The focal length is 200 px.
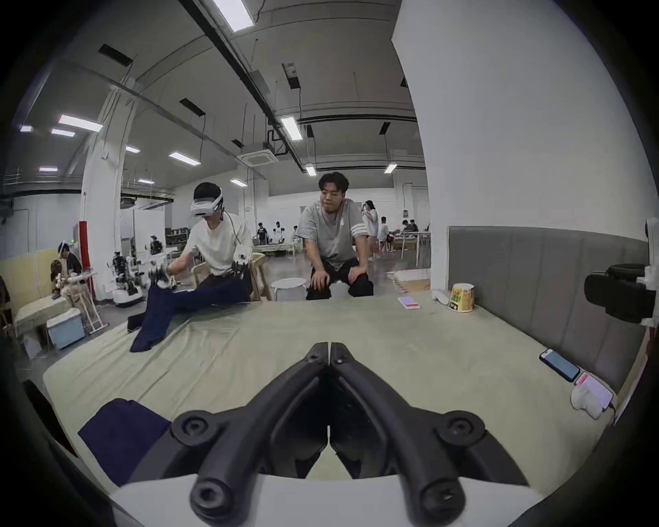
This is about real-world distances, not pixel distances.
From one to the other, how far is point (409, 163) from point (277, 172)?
5.957 m

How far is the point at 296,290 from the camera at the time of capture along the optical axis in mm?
1484

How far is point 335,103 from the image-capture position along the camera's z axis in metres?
4.259

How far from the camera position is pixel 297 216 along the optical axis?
8104 millimetres

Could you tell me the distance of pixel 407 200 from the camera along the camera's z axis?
7829mm

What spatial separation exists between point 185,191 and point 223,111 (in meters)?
5.162

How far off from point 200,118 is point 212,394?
758.0 cm

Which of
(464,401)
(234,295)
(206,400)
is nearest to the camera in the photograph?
(464,401)

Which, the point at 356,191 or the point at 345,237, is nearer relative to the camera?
the point at 345,237

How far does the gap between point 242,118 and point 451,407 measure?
302.37 inches

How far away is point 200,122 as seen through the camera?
14.663 ft

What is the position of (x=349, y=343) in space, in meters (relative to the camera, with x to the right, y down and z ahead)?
(0.065, 0.264, 0.615)

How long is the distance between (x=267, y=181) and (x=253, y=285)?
8017 millimetres

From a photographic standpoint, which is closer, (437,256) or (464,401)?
(464,401)

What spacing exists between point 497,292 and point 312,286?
3.398 feet

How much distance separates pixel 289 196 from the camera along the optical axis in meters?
8.054

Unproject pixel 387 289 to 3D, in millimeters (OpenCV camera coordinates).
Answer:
(873, 379, 2878)

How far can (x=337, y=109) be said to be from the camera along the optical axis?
4.387 metres

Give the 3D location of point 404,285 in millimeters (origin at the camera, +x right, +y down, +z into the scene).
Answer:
(1072, 316, 2686)

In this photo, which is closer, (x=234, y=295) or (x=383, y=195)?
(x=234, y=295)

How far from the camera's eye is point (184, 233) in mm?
7801

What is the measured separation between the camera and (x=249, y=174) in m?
7.893

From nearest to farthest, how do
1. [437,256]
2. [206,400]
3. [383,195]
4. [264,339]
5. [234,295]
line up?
[206,400], [264,339], [234,295], [437,256], [383,195]
